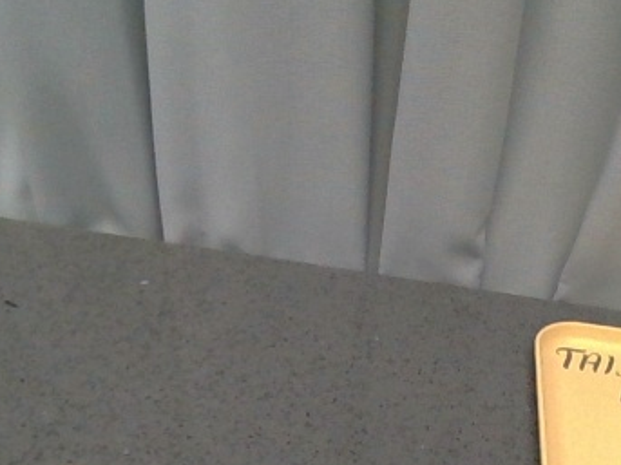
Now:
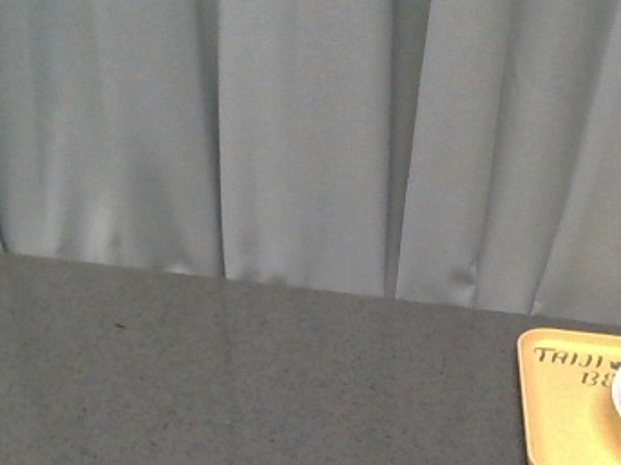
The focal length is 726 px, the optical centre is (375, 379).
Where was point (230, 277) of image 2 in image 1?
[170, 240]
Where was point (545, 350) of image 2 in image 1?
[572, 351]
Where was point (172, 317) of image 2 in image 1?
[85, 293]
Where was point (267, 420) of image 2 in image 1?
[183, 449]
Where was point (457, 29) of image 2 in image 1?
out of view
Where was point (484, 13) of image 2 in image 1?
out of view
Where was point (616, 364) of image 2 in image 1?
out of view
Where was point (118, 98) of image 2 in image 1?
out of view
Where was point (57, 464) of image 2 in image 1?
out of view
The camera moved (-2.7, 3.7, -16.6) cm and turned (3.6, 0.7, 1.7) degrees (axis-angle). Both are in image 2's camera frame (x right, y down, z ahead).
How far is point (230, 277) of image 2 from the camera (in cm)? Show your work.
Same point in image 1: (170, 240)
Lens distortion: small
With the camera's turn undone = (170, 240) rotated by (-3.6, -0.7, -1.7) degrees = (159, 293)
Shift in x = 159 − 230 = -71 px
Pixels from centre = 159 − 375 = -216 px
Depth = (focal length × move right − pixels from centre × move ahead) ÷ shift = (726 × (-2.7) − (-216) × (-16.6)) ÷ (-71) = (-1960.2 − 3585.6) ÷ (-71) = -5545.8 ÷ (-71) = 78.1 cm
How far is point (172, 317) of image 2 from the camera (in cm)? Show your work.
Same point in image 1: (85, 293)
Lens distortion: small
With the camera's turn undone = (85, 293) rotated by (-3.6, -0.7, -1.7) degrees = (74, 347)
Shift in x = 74 − 172 = -98 px
Pixels from centre = 74 − 375 = -301 px
Depth = (focal length × move right − pixels from centre × move ahead) ÷ shift = (726 × (-2.7) − (-301) × (-16.6)) ÷ (-98) = (-1960.2 − 4996.6) ÷ (-98) = -6956.8 ÷ (-98) = 71.0 cm
